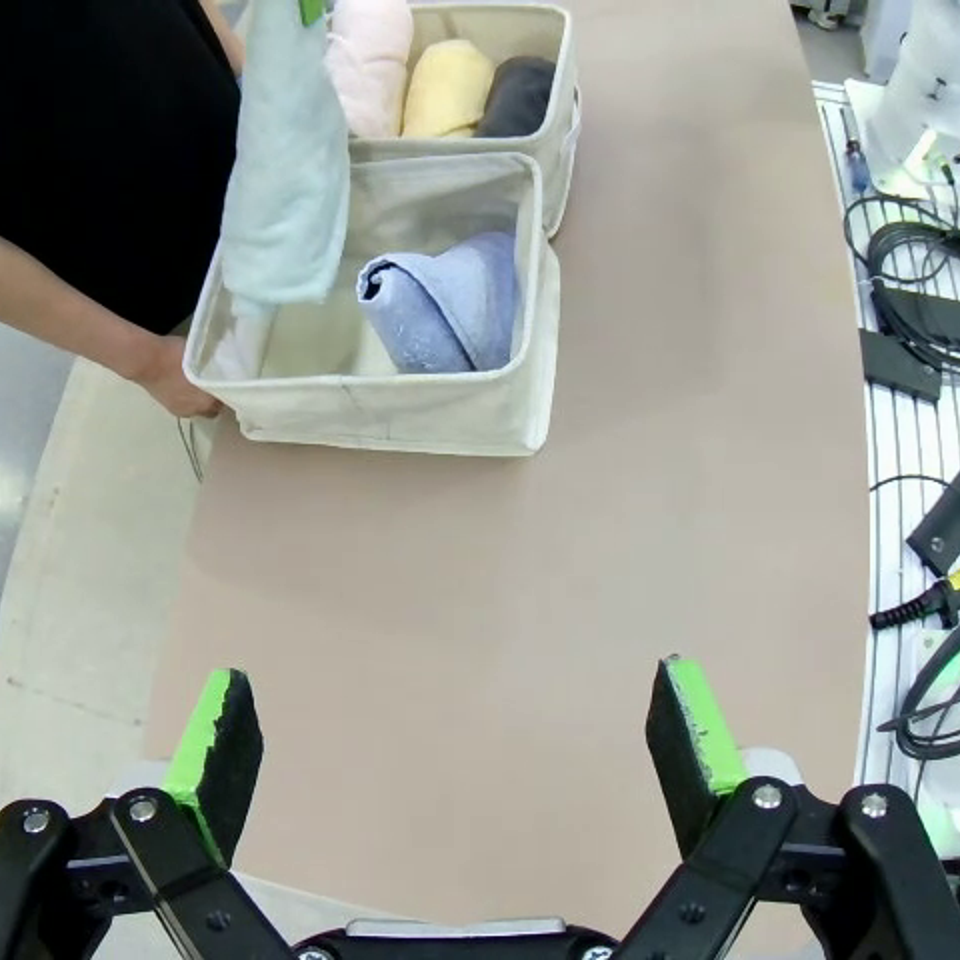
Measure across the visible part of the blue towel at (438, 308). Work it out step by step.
Actual size ≈ 8.4 cm
Endpoints: (436, 257), (442, 371)
Apparent size = √((442 − 436)² + (371 − 257)²) = 114 px
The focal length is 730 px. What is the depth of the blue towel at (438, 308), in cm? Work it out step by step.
Depth = focal length × actual size / apparent size = 730 × 8.4 / 114 = 53.8 cm
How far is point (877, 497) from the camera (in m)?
0.685
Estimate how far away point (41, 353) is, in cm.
192.8
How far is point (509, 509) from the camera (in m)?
0.598
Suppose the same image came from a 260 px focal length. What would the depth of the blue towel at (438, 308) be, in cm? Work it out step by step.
Depth = focal length × actual size / apparent size = 260 × 8.4 / 114 = 19.2 cm
